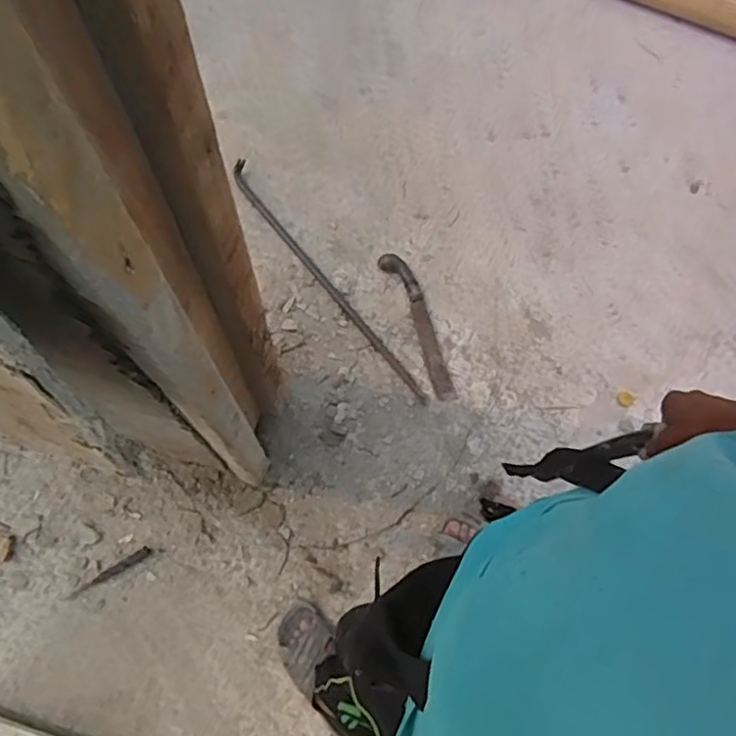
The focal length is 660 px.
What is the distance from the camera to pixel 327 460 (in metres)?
1.460

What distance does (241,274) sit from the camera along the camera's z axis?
830mm

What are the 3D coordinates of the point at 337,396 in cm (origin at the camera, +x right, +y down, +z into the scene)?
(-7.0, 6.5, 149.9)

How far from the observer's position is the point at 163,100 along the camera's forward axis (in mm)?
482

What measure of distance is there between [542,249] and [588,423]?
0.448m

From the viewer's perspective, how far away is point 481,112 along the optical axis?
69.85 inches

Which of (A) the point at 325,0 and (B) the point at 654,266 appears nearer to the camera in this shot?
(B) the point at 654,266

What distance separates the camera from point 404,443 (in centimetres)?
148.2

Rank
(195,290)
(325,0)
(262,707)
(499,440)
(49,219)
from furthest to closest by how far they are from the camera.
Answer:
(325,0) → (499,440) → (262,707) → (195,290) → (49,219)

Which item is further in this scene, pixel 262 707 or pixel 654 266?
pixel 654 266

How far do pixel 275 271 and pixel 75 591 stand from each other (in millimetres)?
828

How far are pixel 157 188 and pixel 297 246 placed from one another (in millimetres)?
1049

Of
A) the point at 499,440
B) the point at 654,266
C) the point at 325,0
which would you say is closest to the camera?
the point at 499,440

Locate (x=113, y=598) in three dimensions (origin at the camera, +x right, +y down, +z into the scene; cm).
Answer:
(-53.1, 48.0, 137.7)

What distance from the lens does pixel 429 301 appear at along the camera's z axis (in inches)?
62.18

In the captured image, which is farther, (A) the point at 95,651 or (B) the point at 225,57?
(B) the point at 225,57

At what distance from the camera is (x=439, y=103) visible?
177.6 cm

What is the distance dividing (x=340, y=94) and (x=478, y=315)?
0.720m

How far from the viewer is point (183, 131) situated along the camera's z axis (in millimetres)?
532

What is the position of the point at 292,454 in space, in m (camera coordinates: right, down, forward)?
(-0.166, 0.190, 1.450)

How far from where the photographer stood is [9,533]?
1.404m

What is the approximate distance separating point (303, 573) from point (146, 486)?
38.7 centimetres

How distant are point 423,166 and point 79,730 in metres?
1.483
